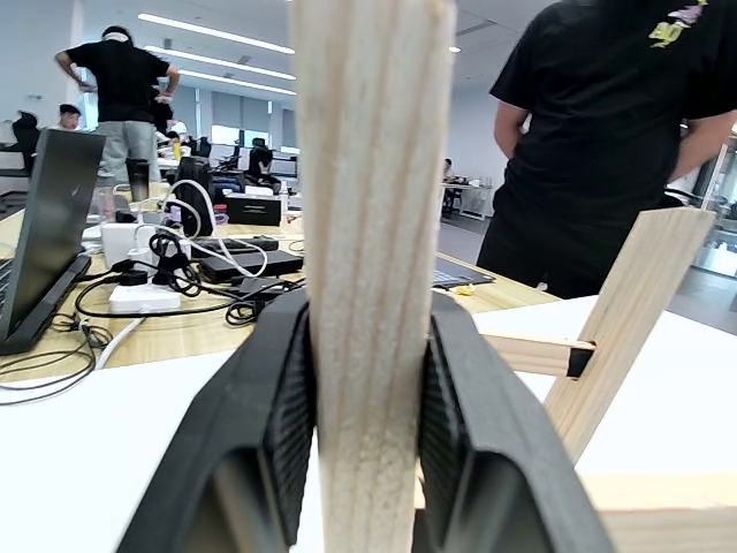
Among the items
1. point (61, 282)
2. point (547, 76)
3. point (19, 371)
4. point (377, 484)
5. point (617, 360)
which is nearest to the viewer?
point (377, 484)

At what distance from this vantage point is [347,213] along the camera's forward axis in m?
0.061

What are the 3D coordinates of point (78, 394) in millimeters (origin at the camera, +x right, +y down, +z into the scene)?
(-287, 108, 347)

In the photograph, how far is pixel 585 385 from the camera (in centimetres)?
20.1

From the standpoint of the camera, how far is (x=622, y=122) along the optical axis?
84.8 cm

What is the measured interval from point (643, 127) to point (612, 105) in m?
0.094

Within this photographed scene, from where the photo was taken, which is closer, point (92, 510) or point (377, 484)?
point (377, 484)

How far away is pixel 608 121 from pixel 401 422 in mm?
1066

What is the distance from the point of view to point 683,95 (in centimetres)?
80.4

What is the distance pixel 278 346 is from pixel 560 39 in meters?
1.128

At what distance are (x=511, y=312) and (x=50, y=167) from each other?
74.8 cm

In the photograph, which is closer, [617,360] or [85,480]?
[617,360]

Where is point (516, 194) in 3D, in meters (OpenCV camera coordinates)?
(0.442, -0.273, 1.031)

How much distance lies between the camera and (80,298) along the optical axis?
0.537 metres

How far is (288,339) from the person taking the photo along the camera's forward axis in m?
0.069

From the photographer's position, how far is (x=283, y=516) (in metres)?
0.061

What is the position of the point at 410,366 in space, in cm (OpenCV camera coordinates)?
(0.9, 1.6, 7.0)

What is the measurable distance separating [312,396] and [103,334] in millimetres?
514

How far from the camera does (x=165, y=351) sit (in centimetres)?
45.2

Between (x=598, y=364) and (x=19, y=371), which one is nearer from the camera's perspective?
(x=598, y=364)

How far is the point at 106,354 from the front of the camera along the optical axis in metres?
0.410

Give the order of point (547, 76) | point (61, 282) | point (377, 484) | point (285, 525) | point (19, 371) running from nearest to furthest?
point (285, 525) → point (377, 484) → point (19, 371) → point (61, 282) → point (547, 76)
